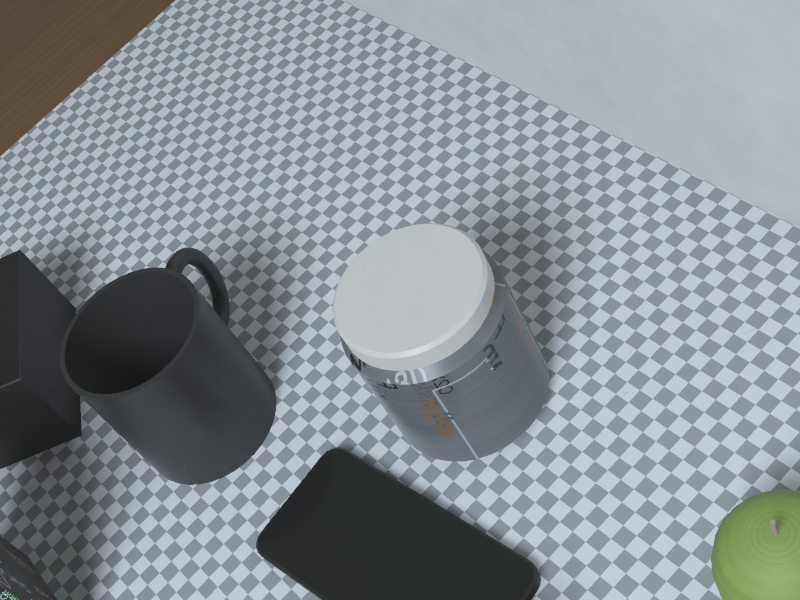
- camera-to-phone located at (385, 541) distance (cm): 69.1
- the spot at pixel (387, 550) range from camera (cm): 68.7
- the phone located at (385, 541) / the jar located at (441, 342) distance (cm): 12.3
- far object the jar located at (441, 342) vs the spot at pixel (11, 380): spot at pixel (11, 380)
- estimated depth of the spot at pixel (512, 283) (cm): 77.0
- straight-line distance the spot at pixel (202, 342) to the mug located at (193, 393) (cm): 2.8
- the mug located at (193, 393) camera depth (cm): 71.4
